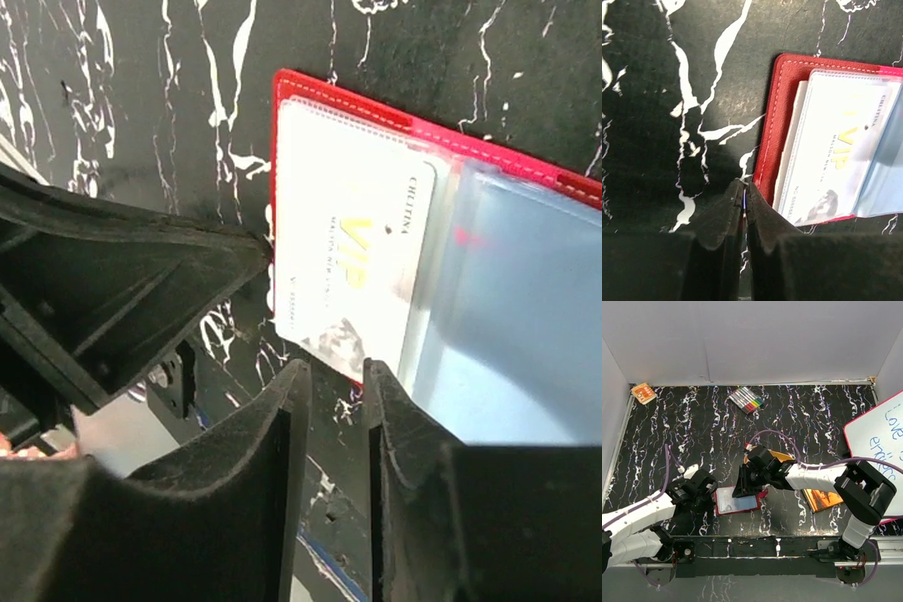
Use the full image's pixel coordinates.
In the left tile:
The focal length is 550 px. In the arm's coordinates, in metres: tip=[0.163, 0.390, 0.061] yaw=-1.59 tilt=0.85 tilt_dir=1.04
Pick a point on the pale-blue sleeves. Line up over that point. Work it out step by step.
Pale-blue sleeves: at (570, 326)
Where the gripper would land: (413, 324)
Gap right in the picture ≈ 0.049 m
Gap up in the picture ≈ 0.020 m
Picture right, in the arm's axes = (cos(yaw), sin(yaw)) = (cos(-1.59), sin(-1.59)) = (-0.019, -1.000)
Picture up, in the arm's axes = (-sin(yaw), cos(yaw)) = (1.000, -0.019)
Move = gap right · picture right + gap up · picture up = 0.049 · (-0.019, -1.000) + 0.020 · (1.000, -0.019) = (0.019, -0.049) m
Goal = tip + move = (0.163, 0.390) + (0.019, -0.049) = (0.182, 0.341) m
Length of the move = √(0.019² + (-0.049)²) = 0.053 m
Lined up before moving (within 0.02 m)? 0.053 ≥ 0.02, so no
